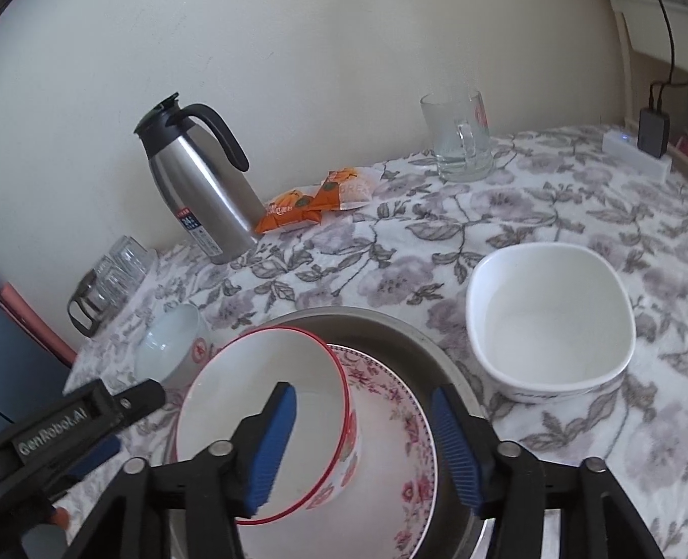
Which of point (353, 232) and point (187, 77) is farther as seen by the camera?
point (187, 77)

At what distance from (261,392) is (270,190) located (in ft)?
1.542

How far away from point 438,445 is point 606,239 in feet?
0.858

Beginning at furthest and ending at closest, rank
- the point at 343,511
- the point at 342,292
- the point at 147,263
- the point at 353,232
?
the point at 147,263
the point at 353,232
the point at 342,292
the point at 343,511

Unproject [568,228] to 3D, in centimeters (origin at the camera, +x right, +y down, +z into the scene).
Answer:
(22.7, -5.8, 25.3)

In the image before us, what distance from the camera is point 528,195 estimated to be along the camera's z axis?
1.000 feet

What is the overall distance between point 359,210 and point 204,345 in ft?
0.828

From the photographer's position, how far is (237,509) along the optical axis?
58 millimetres

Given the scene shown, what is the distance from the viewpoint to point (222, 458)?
0.068 m

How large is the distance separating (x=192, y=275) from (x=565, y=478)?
0.554 m

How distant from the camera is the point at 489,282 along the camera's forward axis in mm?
198

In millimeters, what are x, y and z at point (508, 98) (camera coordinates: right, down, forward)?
(277, -324, 417)

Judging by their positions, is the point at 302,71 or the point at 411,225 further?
the point at 302,71

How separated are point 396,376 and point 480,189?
11.14 inches

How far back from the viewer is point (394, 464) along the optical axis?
15.4cm

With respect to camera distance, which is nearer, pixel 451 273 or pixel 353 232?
pixel 451 273

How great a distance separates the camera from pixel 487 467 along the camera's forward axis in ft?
0.205

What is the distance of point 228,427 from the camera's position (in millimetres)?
176

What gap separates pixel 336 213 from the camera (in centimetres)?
41.9

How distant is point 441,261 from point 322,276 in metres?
0.131

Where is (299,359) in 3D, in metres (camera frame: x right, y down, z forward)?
(-0.027, 0.047, 0.179)

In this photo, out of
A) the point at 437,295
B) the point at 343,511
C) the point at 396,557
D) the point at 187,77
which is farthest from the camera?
the point at 187,77

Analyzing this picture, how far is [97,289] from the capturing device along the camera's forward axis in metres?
0.538
